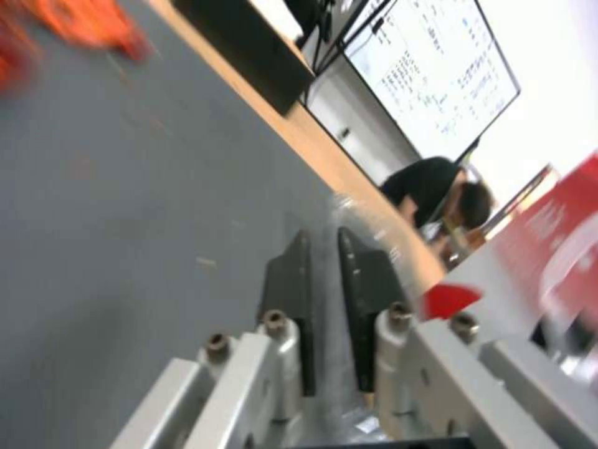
1. How far away does pixel x=192, y=18 sit from the point where this was shot?
44.6 cm
2. Relative to the camera, is pixel x=14, y=383 nearer than pixel x=389, y=133?
Yes
3. Which is nearer to us in this shot, pixel x=441, y=68 or pixel x=362, y=335?
Pixel x=362, y=335
4. What's the depth of pixel x=162, y=119 in this frame?
27.3 cm
